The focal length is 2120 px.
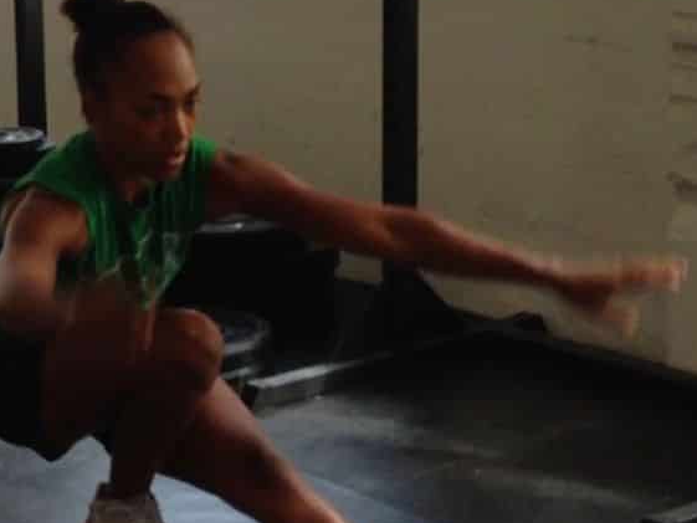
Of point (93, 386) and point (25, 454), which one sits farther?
point (25, 454)

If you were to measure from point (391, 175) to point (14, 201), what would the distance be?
1890 millimetres

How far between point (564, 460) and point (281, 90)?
163 centimetres

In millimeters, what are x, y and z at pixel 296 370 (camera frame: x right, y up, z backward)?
(-102, -214, -4153)

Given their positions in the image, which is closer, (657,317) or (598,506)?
(598,506)

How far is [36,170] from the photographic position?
2.38 metres

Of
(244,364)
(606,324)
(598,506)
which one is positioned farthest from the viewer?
(244,364)

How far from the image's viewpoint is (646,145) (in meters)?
4.23

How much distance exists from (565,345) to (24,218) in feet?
7.21

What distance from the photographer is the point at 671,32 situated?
162 inches

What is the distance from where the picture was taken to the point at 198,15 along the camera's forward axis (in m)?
5.27

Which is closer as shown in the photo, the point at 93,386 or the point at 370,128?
the point at 93,386

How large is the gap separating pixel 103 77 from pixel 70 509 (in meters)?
1.34

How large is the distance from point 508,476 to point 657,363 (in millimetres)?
688

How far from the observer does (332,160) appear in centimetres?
497

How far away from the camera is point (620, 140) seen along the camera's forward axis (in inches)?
169

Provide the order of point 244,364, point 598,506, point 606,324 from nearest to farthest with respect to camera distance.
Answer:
1. point 606,324
2. point 598,506
3. point 244,364

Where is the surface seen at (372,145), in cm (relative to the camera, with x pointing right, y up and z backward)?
(5, 26, -486)

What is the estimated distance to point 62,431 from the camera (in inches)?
96.0

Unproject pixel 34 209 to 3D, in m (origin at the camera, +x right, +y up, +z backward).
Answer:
(-0.34, 0.06, -2.28)

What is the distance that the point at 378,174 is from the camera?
4.84 metres

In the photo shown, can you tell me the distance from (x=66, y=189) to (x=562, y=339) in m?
2.24

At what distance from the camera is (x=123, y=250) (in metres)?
2.38
